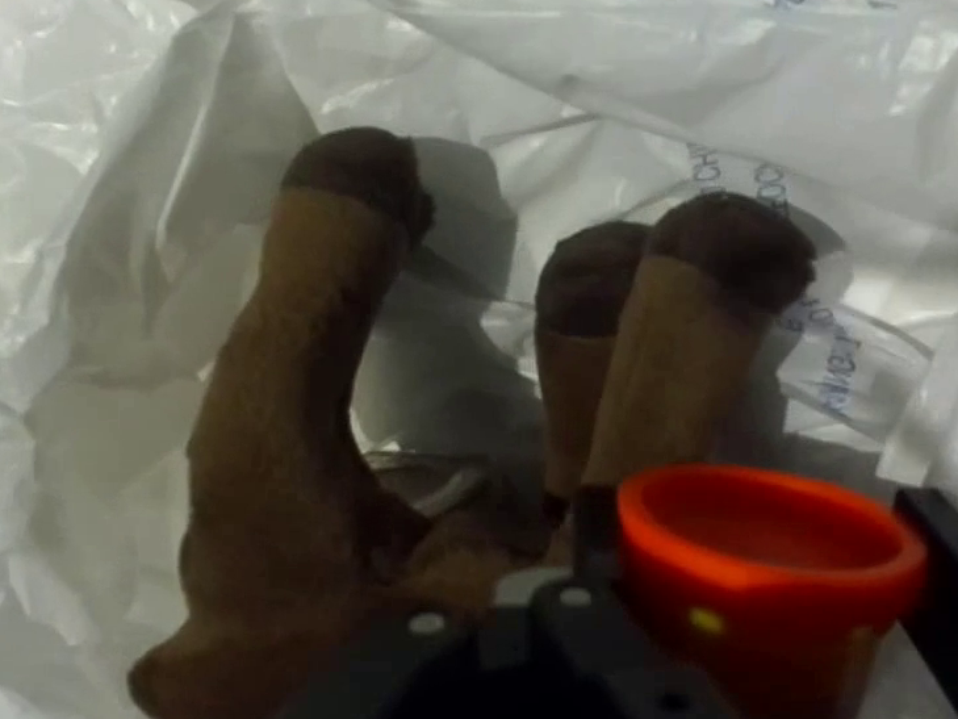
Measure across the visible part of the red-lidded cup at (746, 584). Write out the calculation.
Real span ≈ 4.3 cm
Edges: (617, 515), (876, 653)
Span in pixels = √((876 − 617)² + (653 − 515)²) = 293 px
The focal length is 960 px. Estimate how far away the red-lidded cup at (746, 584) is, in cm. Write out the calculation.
Depth = focal length × real span / span in pixels = 960 × 4.3 / 293 = 14.1 cm
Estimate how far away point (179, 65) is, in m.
0.20
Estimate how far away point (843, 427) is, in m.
0.20
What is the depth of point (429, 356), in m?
0.24
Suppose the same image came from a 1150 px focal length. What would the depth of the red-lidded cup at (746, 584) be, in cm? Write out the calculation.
Depth = focal length × real span / span in pixels = 1150 × 4.3 / 293 = 16.9 cm
